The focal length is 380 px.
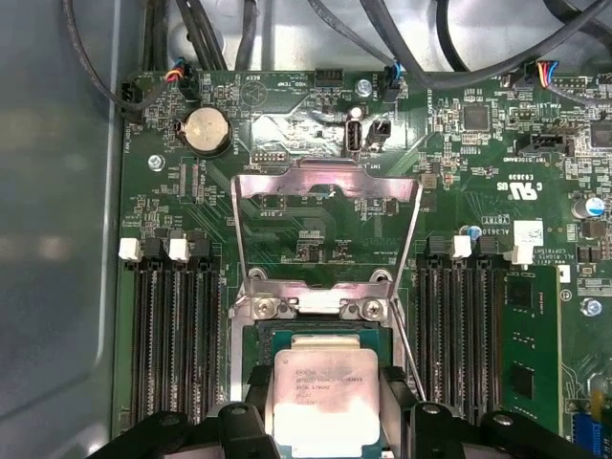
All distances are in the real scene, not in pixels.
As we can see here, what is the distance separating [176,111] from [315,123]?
2.53 inches

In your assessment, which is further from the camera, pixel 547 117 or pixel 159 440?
pixel 547 117

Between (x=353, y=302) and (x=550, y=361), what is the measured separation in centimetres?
7.5

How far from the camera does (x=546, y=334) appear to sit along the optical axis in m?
0.137

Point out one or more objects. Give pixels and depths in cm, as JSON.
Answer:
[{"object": "coin battery", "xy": [206, 130], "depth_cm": 16.8}, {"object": "green board", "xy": [535, 142], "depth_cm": 16.4}]

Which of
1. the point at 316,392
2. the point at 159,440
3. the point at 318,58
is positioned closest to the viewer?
the point at 159,440

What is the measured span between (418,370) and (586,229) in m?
0.097

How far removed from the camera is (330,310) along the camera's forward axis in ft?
0.532

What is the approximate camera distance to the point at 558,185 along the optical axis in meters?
0.170

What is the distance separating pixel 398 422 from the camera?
0.389 feet

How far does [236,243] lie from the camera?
0.171 meters

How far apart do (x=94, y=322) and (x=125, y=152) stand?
0.076 metres

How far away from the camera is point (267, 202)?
0.561ft

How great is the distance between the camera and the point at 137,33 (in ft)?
0.614

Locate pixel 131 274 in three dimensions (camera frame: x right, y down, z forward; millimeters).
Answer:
(-76, 18, 167)

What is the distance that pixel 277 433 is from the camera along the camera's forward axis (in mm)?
152

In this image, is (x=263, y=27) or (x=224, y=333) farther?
(x=263, y=27)

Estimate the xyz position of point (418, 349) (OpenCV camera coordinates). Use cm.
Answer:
(5.0, 5.0, 16.4)
